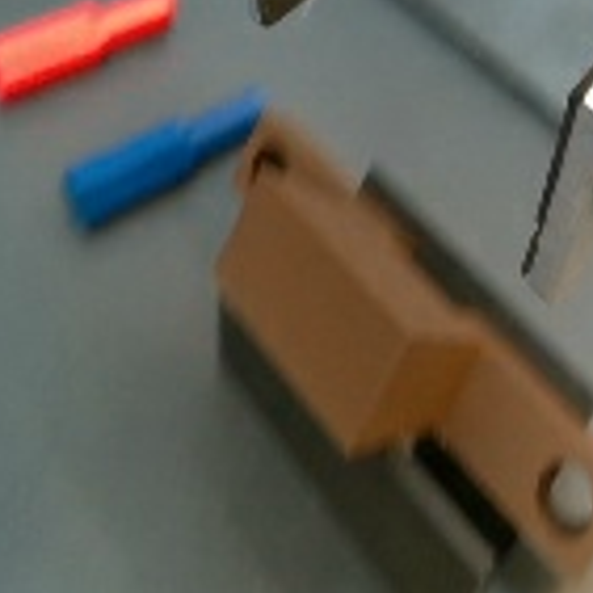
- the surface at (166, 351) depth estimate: 275 millimeters.
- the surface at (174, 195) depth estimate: 319 millimeters.
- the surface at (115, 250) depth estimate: 299 millimeters.
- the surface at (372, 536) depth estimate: 227 millimeters.
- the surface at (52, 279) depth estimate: 288 millimeters.
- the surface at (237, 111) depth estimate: 330 millimeters.
